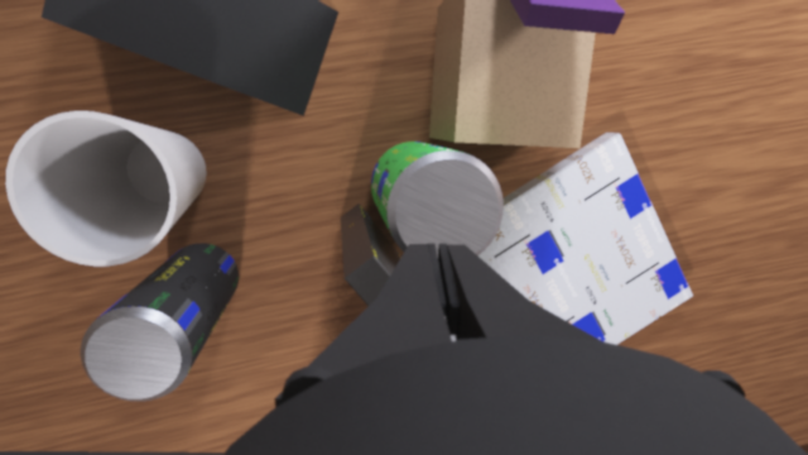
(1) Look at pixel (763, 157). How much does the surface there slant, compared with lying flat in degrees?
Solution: 0
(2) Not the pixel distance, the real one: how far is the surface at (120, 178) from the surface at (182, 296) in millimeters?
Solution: 123
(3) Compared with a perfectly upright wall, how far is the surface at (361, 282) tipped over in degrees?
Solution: 90
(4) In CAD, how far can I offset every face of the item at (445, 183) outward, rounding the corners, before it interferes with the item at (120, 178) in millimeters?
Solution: 111
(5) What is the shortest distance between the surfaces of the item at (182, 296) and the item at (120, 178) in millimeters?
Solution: 17
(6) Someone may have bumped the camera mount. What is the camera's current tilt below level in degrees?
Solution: 75
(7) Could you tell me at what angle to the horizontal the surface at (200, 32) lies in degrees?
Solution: 27
